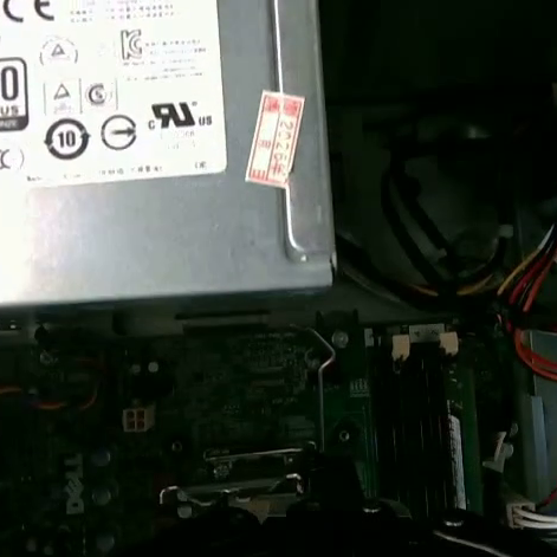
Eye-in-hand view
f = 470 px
Figure out the length of the small sticker at (279,115). In inches, please. Number only. -> 0.6
